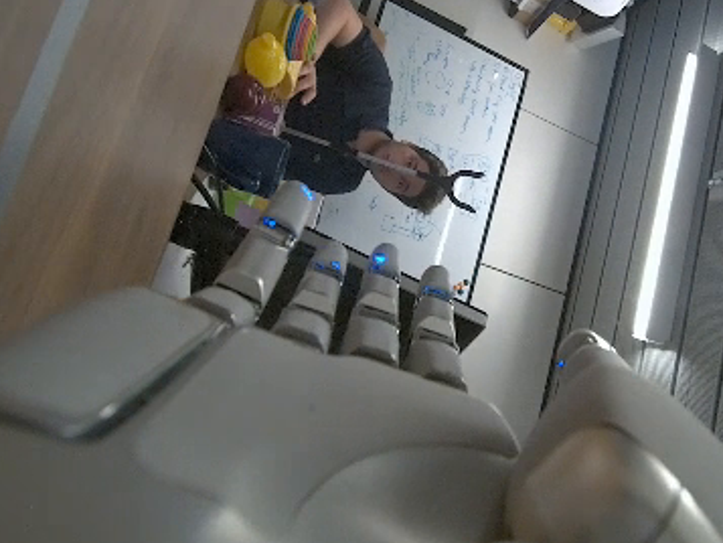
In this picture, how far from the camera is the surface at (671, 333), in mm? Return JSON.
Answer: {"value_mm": 1606}
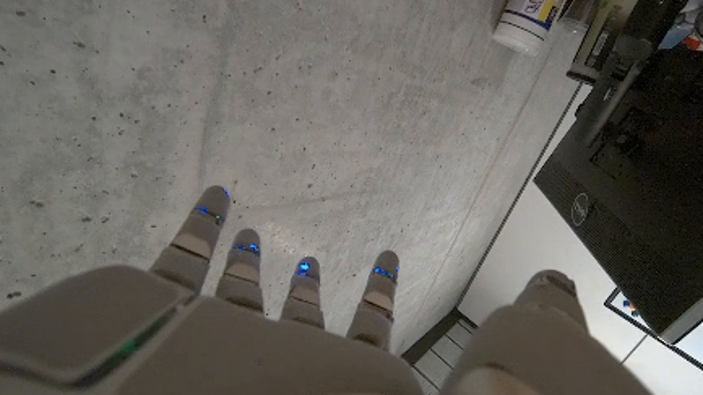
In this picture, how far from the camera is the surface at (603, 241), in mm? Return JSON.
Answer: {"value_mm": 626}
